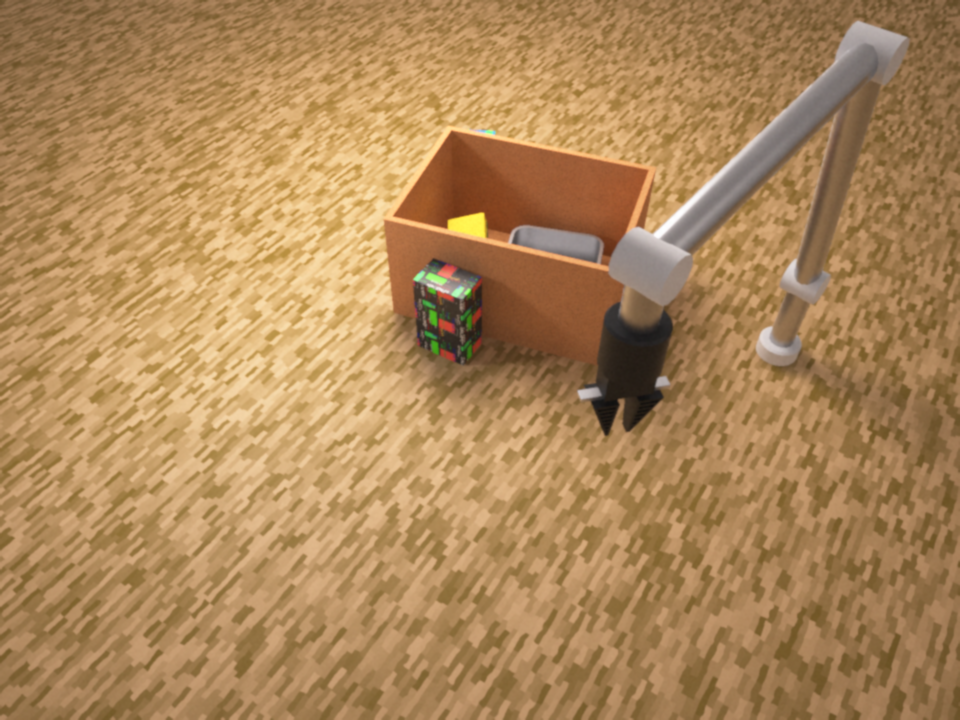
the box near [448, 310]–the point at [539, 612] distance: 1.6 ft
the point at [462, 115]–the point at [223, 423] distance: 3.3 ft
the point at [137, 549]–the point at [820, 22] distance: 7.3 ft
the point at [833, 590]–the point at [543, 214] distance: 2.8 ft
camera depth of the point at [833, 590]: 3.7 ft
